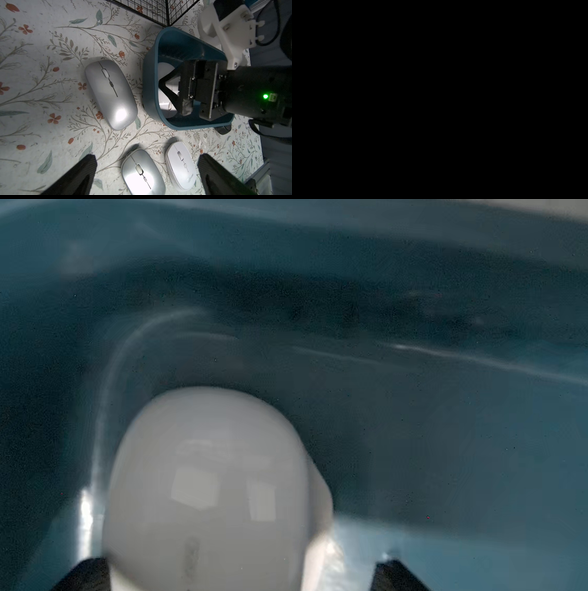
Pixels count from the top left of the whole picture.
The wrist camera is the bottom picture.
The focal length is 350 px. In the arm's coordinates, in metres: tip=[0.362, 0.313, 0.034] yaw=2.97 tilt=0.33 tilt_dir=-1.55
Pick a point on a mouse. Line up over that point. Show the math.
Mouse: pixel (207, 501)
Going straight down, the gripper lands at: (248, 579)
Gap right in the image ≈ -0.009 m
Gap up in the image ≈ 0.024 m
Image right, in the arm's axes = (cos(yaw), sin(yaw)) = (cos(2.97), sin(2.97)) = (-0.985, 0.171)
Image up, in the arm's axes = (-sin(yaw), cos(yaw)) = (-0.171, -0.985)
Move = gap right × image right + gap up × image up = -0.009 × (-0.985, 0.171) + 0.024 × (-0.171, -0.985) = (0.005, -0.025) m
Target = tip + move = (0.362, 0.313) + (0.005, -0.025) = (0.367, 0.288) m
Distance to move = √(0.005² + (-0.025)²) = 0.025 m
Lined up before the move (within 0.02 m)? 0.025 ≥ 0.02, so no
